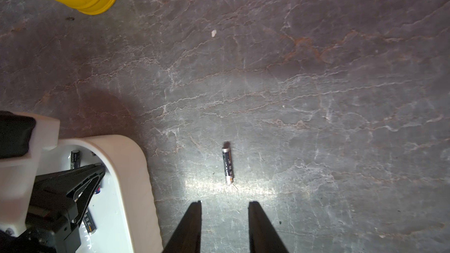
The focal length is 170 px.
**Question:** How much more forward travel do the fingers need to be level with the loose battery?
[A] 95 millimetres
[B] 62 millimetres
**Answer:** A

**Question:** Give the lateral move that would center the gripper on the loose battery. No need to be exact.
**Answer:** 5 millimetres right

